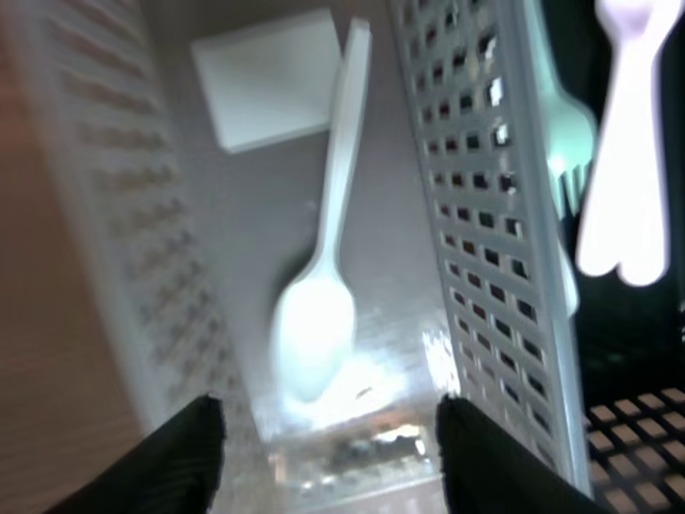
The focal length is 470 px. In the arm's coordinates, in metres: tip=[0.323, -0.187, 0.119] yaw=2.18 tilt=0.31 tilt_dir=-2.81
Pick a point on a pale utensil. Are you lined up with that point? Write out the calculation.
Pale utensil: at (314, 311)
Where the gripper would land: (301, 286)
Error right in the picture ≈ 0.007 m
Error up in the picture ≈ -0.013 m
Picture right, in the arm's axes = (cos(yaw), sin(yaw)) = (cos(2.18), sin(2.18)) = (-0.572, 0.820)
Picture up, in the arm's axes = (-sin(yaw), cos(yaw)) = (-0.820, -0.572)
Move = error right * picture right + error up * picture up = 0.007 * (-0.572, 0.820) + (-0.013) * (-0.820, -0.572) = (0.007, 0.013) m
Target = tip + move = (0.323, -0.187) + (0.007, 0.013) = (0.330, -0.174) m
Length of the move = sqrt(0.007^2 + 0.013^2) = 0.015 m
Lined up (within 0.02 m)? 0.015 < 0.02, so yes
